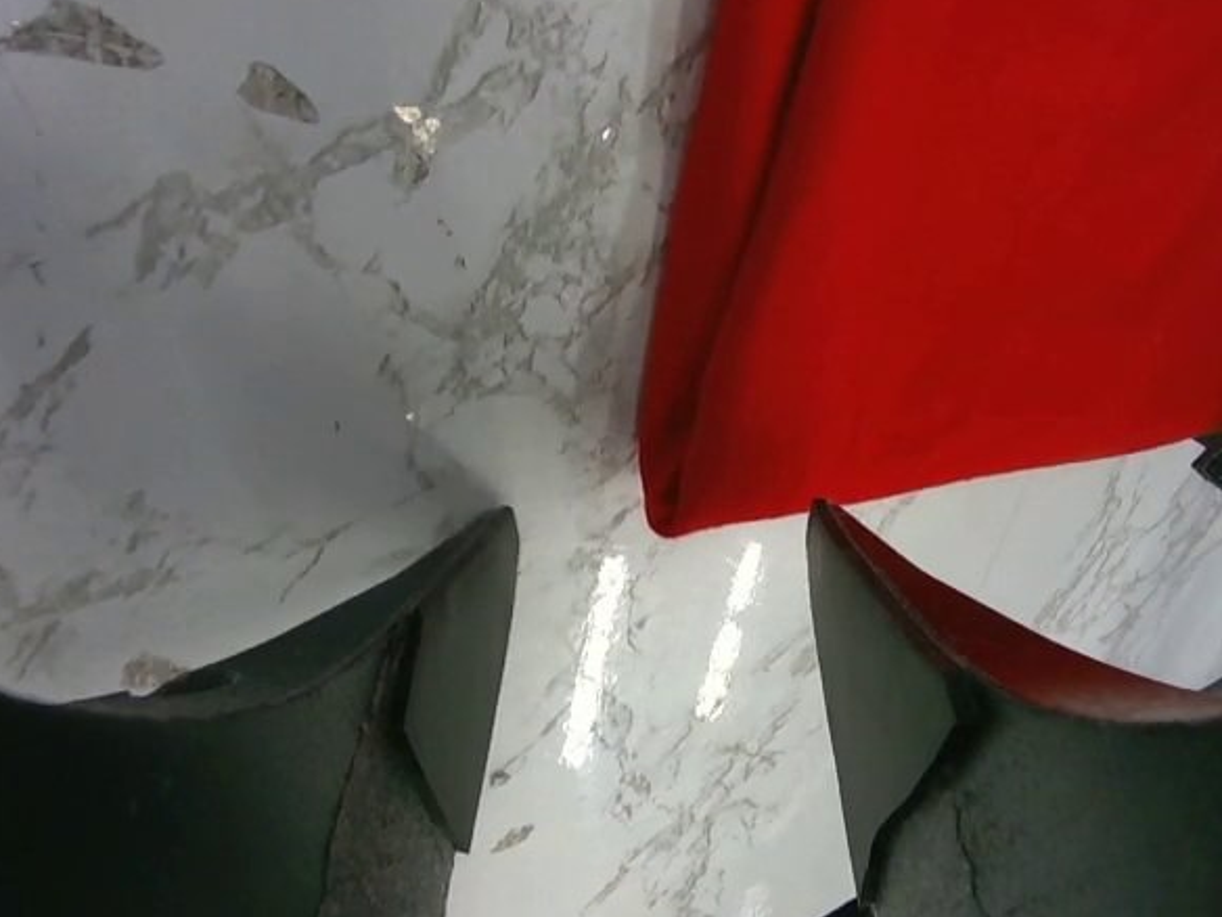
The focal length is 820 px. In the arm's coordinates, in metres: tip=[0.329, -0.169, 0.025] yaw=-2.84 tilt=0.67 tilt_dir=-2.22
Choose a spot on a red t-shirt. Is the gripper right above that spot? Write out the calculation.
Red t-shirt: at (687, 505)
Spot straight below the gripper: (611, 484)
Offset right in the image ~ 0.007 m
Offset up in the image ~ 0.002 m
Image right, in the arm's axes = (cos(yaw), sin(yaw)) = (cos(-2.84), sin(-2.84)) = (-0.955, -0.297)
Image up, in the arm's axes = (-sin(yaw), cos(yaw)) = (0.297, -0.955)
Move = offset right * image right + offset up * image up = 0.007 * (-0.955, -0.297) + 0.002 * (0.297, -0.955) = (-0.006, -0.004) m
Goal = tip + move = (0.329, -0.169) + (-0.006, -0.004) = (0.323, -0.173) m
Distance to move = sqrt((-0.006)**2 + (-0.004)**2) = 0.007 m
Lined up (within 0.02 m)? 0.007 < 0.02, so yes
